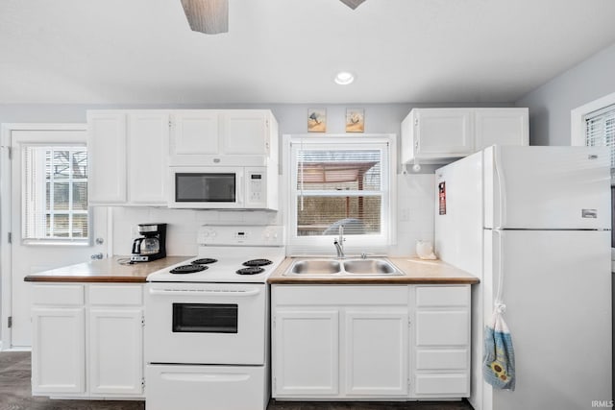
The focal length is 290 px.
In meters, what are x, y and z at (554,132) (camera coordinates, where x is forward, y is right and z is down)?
(2.24, 1.92, -0.56)

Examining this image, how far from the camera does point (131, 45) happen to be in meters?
1.83

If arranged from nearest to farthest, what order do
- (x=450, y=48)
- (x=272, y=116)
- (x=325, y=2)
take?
1. (x=325, y=2)
2. (x=450, y=48)
3. (x=272, y=116)

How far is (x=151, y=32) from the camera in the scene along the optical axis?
169 centimetres

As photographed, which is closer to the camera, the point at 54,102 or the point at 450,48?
the point at 450,48

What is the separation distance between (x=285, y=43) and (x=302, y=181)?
124cm

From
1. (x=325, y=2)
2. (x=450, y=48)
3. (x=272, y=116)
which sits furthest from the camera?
(x=272, y=116)

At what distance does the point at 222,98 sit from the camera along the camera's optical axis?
262 cm

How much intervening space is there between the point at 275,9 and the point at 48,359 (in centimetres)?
265

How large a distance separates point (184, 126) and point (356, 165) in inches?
60.8

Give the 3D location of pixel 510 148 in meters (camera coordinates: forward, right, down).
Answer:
(1.68, 1.19, -0.33)

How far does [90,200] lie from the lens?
2.34 meters

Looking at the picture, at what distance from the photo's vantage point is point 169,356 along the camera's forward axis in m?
1.88

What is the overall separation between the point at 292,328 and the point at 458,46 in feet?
6.91

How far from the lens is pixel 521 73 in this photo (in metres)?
2.15

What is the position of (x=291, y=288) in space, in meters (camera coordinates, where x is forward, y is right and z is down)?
(1.92, -0.11, 0.56)

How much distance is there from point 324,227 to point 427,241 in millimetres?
947

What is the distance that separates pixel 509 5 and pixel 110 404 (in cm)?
344

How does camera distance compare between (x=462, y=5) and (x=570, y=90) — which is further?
(x=570, y=90)

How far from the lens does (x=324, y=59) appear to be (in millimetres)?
1972

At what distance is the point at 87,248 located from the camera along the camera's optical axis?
274 cm

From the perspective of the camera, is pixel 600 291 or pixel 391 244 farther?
pixel 391 244

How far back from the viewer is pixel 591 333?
1680 millimetres
